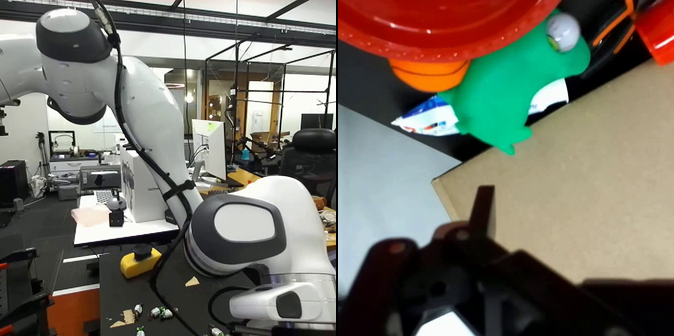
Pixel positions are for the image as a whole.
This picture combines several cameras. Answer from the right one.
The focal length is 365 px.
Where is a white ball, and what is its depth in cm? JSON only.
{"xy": [563, 32], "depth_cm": 27.4}
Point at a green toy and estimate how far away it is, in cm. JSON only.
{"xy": [502, 85], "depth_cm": 29.3}
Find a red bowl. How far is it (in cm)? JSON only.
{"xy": [430, 31], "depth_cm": 24.6}
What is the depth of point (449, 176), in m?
0.431
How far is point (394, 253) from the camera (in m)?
0.103
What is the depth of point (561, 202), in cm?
38.0
